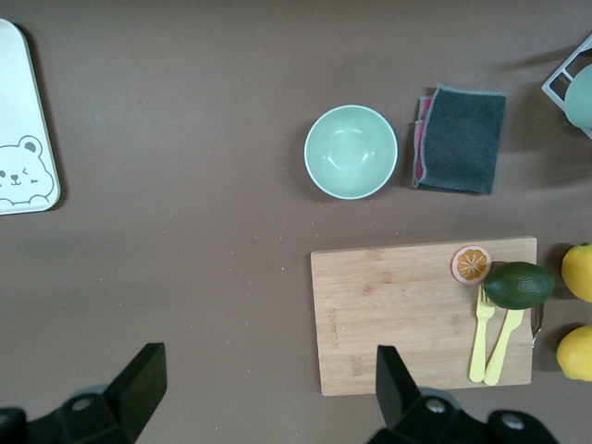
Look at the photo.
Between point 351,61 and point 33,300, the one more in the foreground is point 351,61.
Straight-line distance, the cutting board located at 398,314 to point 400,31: 16 inches.
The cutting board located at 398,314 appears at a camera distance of 21 inches.
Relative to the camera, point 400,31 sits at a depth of 19 inches.
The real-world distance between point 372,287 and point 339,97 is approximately 11 inches.
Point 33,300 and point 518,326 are 30 inches apart.
